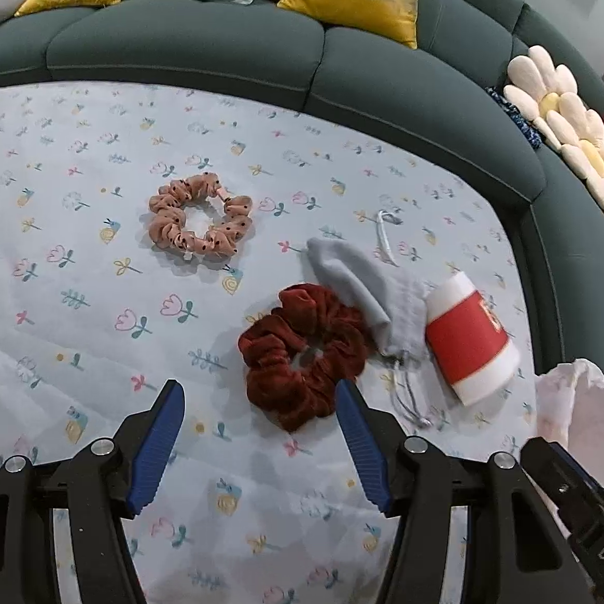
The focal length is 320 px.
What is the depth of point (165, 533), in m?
0.138
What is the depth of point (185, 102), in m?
0.292
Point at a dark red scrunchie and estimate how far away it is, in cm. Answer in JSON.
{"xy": [301, 397], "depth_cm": 16.3}
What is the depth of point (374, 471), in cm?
7.4
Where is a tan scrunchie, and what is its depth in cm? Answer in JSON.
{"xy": [166, 230], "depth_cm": 20.3}
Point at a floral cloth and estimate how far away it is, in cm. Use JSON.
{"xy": [13, 308], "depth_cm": 17.4}
